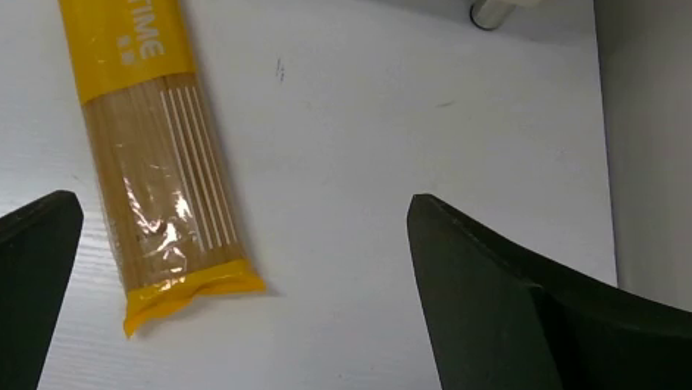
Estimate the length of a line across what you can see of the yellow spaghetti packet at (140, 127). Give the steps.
True size: about 8.0 cm
Opposite edges: (90, 142), (206, 109)
Size in pixels = sqrt((206 - 90)^2 + (142 - 109)^2) = 121 px
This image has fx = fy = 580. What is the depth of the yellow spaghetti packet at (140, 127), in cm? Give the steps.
Depth = focal length * true size / size in pixels = 580 * 8.0 / 121 = 38.3 cm
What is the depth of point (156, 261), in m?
0.353
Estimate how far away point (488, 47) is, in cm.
42.3
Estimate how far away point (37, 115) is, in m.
0.407
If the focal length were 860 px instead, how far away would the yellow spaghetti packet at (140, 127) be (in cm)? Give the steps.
Depth = focal length * true size / size in pixels = 860 * 8.0 / 121 = 56.9 cm
